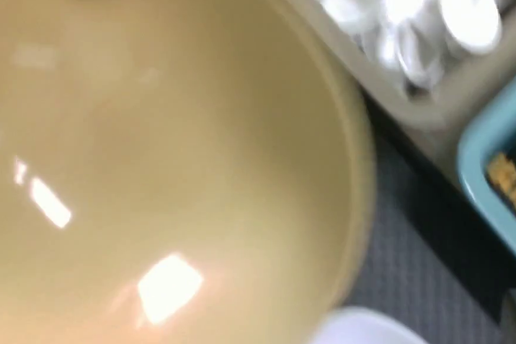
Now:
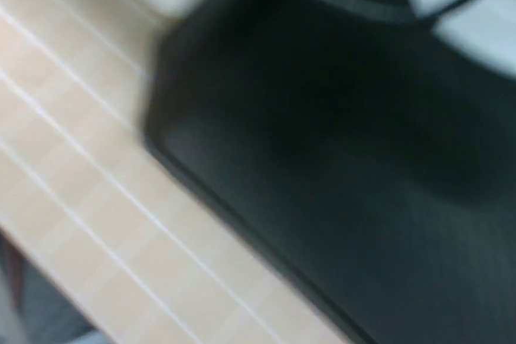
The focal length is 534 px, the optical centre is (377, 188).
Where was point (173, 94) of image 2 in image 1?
out of view
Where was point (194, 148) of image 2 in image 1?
out of view
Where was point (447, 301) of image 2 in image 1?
out of view
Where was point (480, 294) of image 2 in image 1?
out of view
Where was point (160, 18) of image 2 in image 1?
out of view
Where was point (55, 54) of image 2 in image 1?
out of view
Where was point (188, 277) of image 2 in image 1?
out of view
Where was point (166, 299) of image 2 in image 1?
out of view
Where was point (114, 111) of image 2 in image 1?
out of view
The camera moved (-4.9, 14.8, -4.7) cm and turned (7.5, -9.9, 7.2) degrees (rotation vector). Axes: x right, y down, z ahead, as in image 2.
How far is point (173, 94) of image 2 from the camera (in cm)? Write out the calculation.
Match in image 1: out of view, so can't triangulate
Depth ≈ 43.1 cm
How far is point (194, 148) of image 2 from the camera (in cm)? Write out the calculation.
Match in image 1: out of view, so can't triangulate
Depth ≈ 42.6 cm
